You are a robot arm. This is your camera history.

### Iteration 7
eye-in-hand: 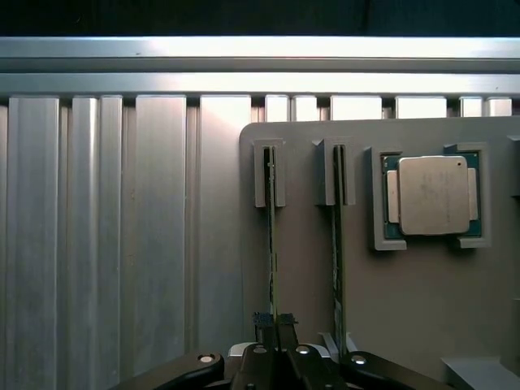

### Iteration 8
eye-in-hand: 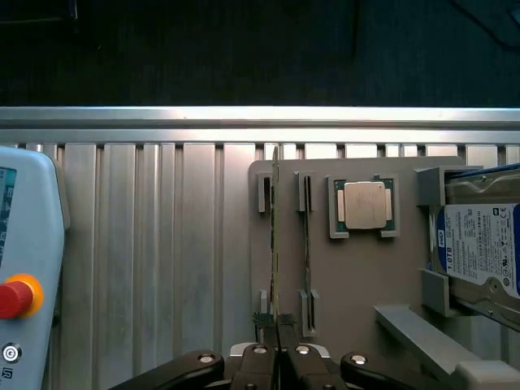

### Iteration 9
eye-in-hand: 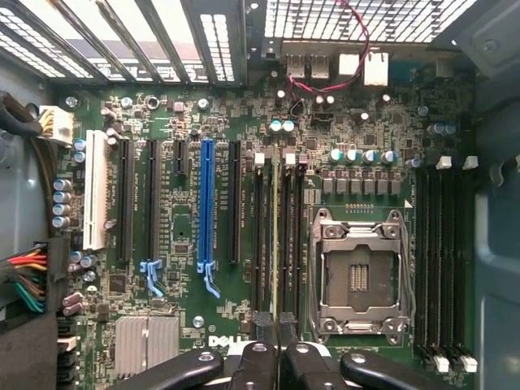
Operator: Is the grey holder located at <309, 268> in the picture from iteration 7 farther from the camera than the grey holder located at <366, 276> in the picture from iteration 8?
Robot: No
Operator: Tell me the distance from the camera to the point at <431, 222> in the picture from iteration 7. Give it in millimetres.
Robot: 171
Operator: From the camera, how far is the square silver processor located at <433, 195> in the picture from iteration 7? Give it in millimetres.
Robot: 171
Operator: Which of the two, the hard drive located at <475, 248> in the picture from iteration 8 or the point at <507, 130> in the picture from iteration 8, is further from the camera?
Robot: point at <507, 130> in the picture from iteration 8
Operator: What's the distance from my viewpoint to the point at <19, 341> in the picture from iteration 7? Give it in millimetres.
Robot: 194
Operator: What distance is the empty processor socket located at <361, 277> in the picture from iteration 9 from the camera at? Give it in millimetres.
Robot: 245
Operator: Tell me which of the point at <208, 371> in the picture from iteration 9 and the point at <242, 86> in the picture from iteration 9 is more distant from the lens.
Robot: point at <242, 86> in the picture from iteration 9
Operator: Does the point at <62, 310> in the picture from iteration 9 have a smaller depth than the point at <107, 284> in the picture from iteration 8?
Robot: Yes
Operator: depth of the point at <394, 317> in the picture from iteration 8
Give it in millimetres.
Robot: 277
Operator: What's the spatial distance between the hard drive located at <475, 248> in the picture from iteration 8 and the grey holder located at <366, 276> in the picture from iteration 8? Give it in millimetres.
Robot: 98
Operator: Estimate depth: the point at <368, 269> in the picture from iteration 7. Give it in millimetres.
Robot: 185
